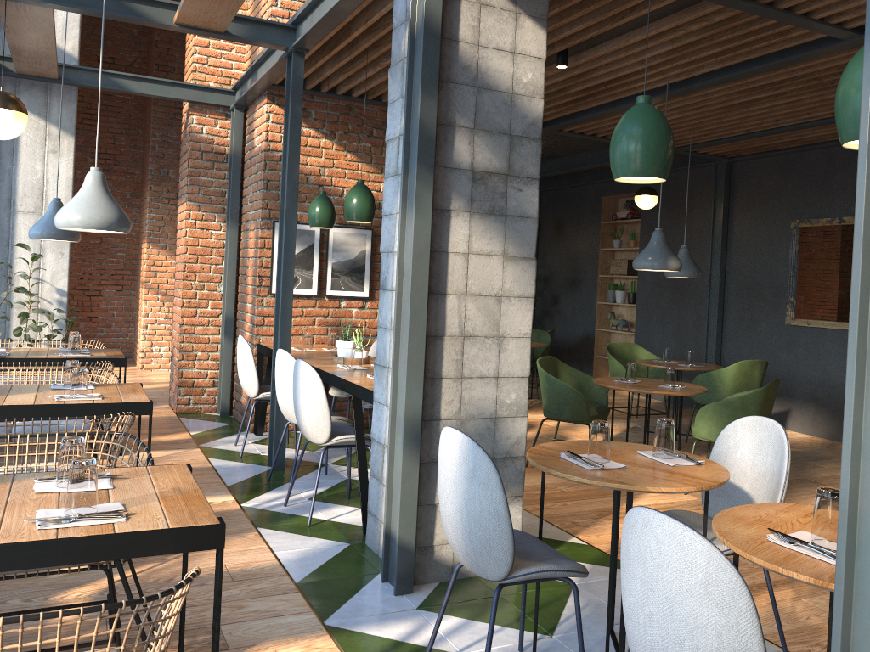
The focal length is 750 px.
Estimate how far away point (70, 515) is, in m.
1.908
